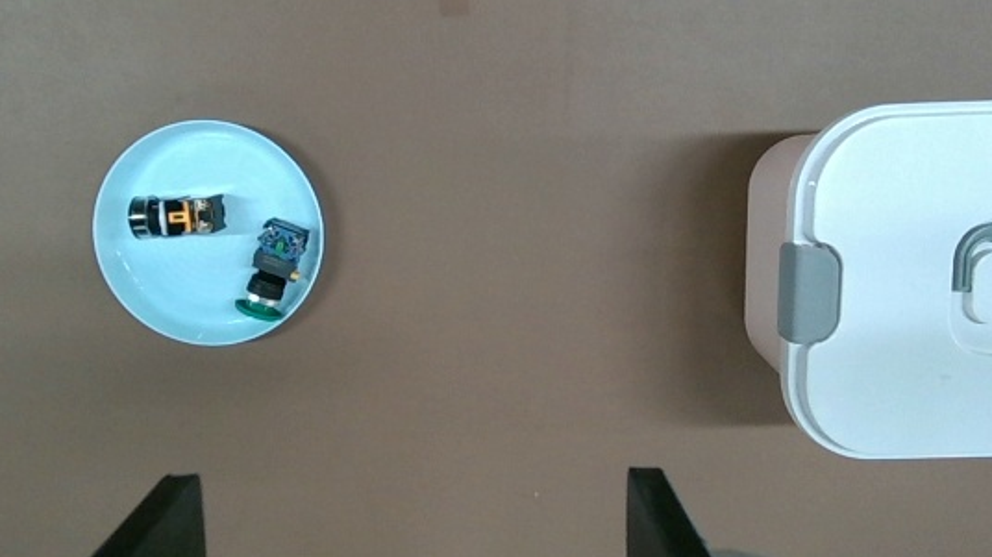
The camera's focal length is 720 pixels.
Moving the light blue plate seen at (165, 289) away from the photo's centre by pushing: which side is the pusher on, right or left?
Right.
Which side should I shove the orange switch from, left or right, so it slides out of the frame across the more distant side edge?
Left.
